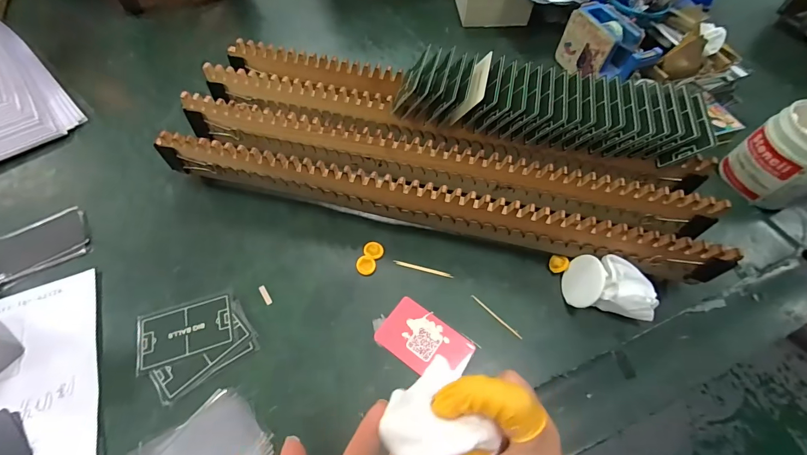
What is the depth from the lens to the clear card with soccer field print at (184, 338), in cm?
34.9
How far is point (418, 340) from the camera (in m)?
0.348
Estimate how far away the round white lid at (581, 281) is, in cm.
36.1
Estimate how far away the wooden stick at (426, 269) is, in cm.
39.1
